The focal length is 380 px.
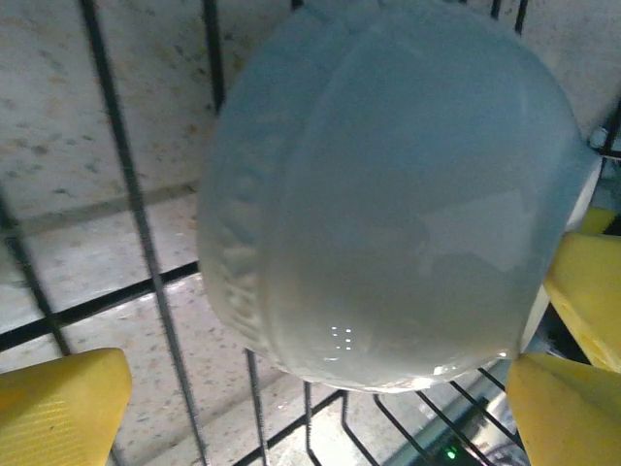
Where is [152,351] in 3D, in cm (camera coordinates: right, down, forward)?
(-5.9, 4.5, 14.1)

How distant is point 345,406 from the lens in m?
0.25

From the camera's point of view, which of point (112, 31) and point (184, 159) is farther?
point (184, 159)

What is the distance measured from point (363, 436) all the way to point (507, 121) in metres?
0.28

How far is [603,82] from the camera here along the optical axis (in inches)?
12.93

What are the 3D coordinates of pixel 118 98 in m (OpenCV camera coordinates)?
(-0.053, -0.037, 0.103)

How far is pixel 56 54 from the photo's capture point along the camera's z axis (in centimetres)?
9.1

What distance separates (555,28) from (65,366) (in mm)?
310

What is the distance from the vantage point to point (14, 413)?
63 millimetres

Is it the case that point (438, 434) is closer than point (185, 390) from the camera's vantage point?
No

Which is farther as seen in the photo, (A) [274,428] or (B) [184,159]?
(A) [274,428]

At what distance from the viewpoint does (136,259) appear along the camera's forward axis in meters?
0.12

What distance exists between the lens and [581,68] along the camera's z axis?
11.42 inches

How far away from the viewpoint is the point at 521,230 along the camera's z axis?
0.271 feet

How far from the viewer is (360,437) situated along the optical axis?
0.29m

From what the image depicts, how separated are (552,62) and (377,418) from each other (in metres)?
0.29

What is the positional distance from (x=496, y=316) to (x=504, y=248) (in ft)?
0.06
